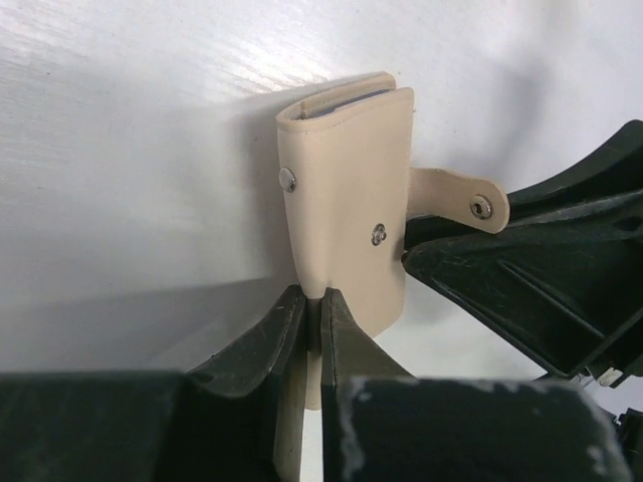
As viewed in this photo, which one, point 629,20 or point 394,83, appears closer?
point 394,83

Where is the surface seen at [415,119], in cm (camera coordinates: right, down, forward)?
(4.1, -5.2, 18.8)

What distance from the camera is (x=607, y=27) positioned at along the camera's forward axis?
1.002 feet

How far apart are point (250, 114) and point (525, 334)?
0.136 m

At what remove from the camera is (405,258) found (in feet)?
0.597

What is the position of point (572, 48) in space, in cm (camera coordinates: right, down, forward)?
(16.1, -12.4, 27.5)

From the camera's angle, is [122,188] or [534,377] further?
[534,377]

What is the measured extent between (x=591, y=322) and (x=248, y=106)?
14.8 cm

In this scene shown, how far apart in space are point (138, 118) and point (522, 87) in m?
0.217

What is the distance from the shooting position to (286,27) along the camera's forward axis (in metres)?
0.133

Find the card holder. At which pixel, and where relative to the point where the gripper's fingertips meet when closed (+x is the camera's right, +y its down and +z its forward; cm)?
(348, 171), offset (1.0, -4.1, -0.9)

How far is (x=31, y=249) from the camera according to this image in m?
0.104

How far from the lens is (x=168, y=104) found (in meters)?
0.116

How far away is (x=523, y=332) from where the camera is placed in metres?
0.175

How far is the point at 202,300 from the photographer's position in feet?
0.460

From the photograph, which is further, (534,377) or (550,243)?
(534,377)

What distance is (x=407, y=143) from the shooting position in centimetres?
16.6

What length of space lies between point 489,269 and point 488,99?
10.1cm
